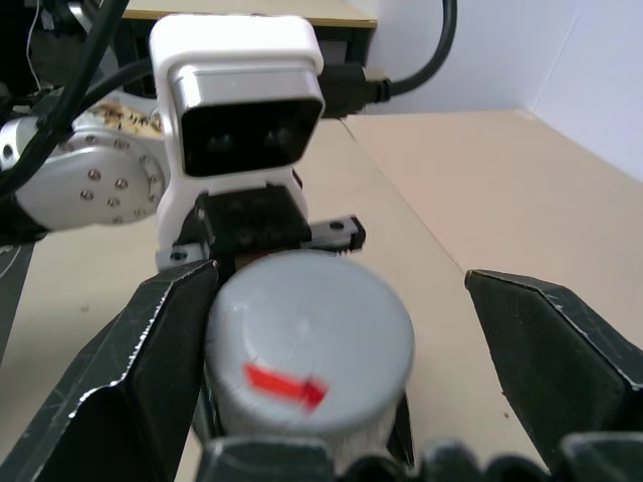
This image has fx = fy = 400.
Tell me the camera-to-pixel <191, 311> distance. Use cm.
7.8
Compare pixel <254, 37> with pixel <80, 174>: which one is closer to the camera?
pixel <254, 37>
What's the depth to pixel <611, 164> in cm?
67.5
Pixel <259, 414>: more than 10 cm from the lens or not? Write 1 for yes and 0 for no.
0
